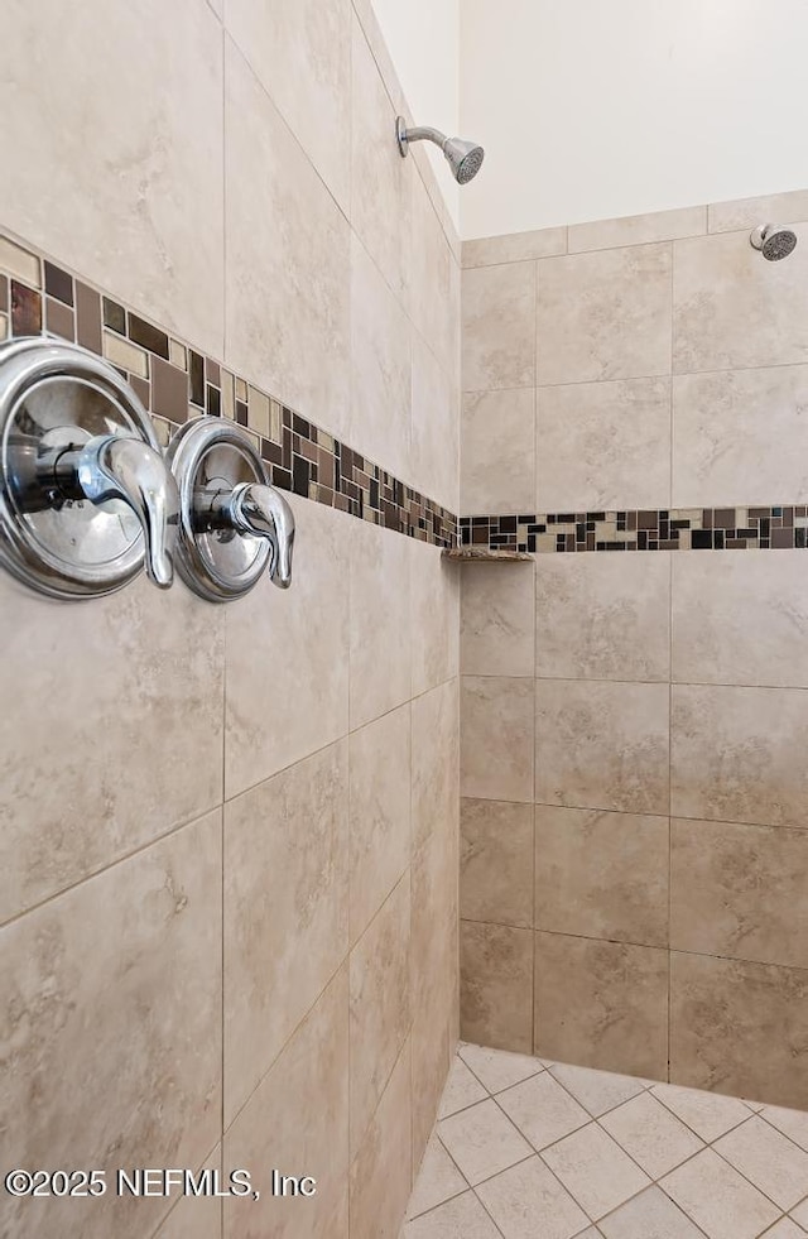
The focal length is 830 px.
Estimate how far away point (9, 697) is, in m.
0.49
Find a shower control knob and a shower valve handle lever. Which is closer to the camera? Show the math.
Shower control knob: pixel (227, 513), depth ≈ 63.2 cm
Shower valve handle lever: pixel (135, 490), depth ≈ 47.4 cm
Compare the depths: 47.4 < 63.2
Closer: shower valve handle lever
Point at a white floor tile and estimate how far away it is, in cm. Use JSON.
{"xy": [720, 1199], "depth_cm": 130.6}
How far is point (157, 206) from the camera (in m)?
0.60
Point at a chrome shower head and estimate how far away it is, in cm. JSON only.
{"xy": [450, 147], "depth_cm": 114.0}
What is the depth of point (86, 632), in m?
0.55
